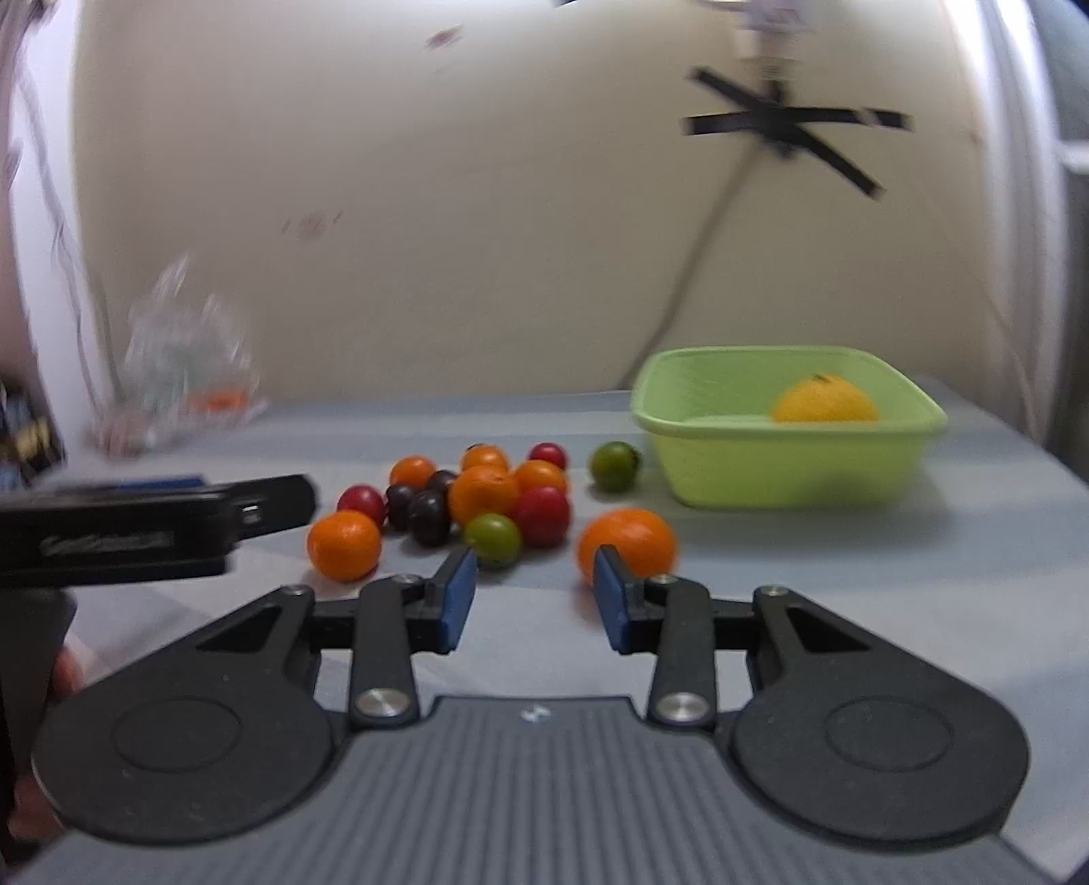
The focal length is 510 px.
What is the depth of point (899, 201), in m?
0.365
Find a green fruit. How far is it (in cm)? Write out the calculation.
Pixel: (495, 538)
Edges: (479, 516), (510, 565)
Apparent size = sqrt((510 - 479)^2 + (565 - 516)^2) = 58 px
Physical size ≈ 2.7 cm
Distance from the camera = focal length * physical size / apparent size = 510 * 2.7 / 58 = 23.7 cm
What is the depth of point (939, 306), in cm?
39.1
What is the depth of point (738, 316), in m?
0.458
